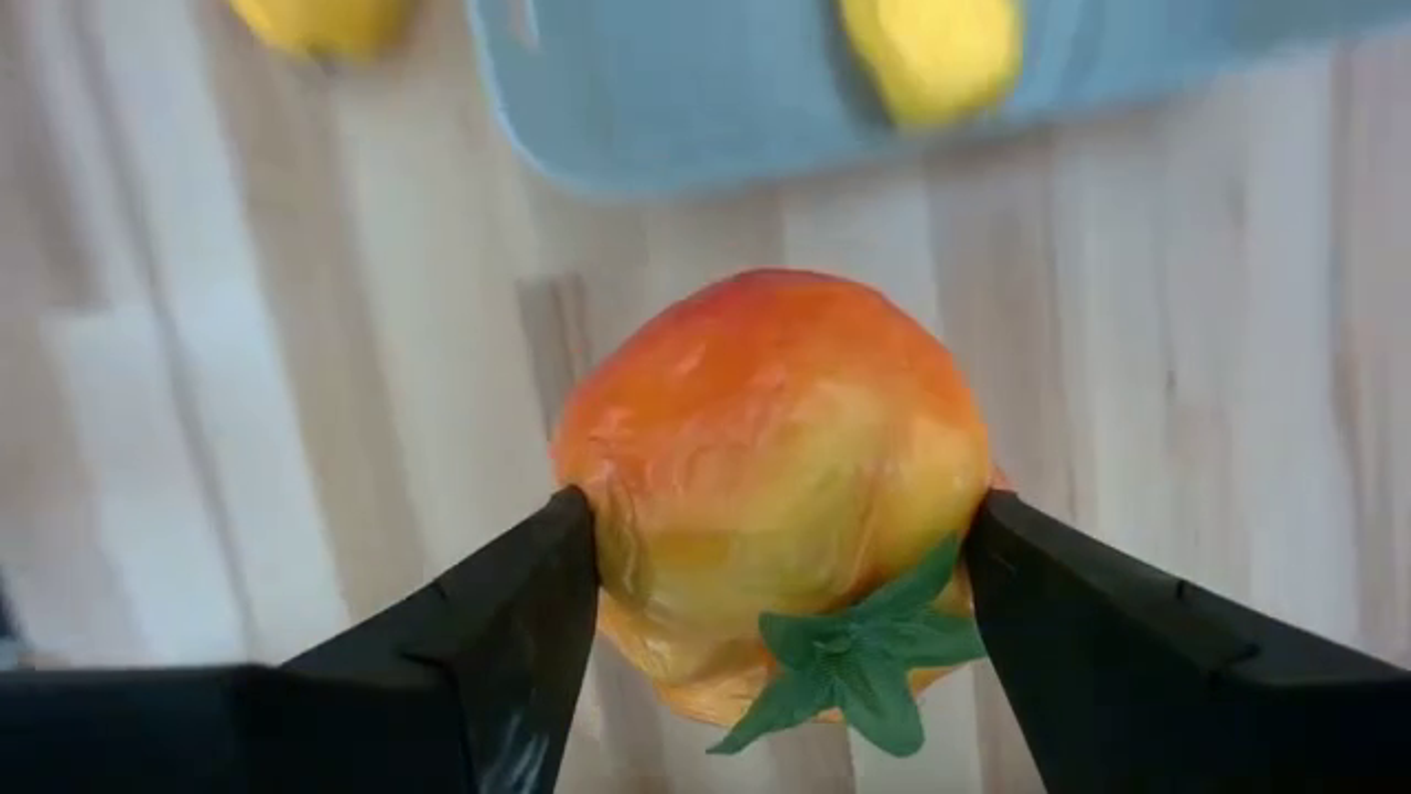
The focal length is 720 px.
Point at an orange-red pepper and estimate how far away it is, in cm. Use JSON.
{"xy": [777, 490], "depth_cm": 9.5}
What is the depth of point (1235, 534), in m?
0.223
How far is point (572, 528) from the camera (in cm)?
9.1
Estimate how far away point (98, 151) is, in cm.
23.9
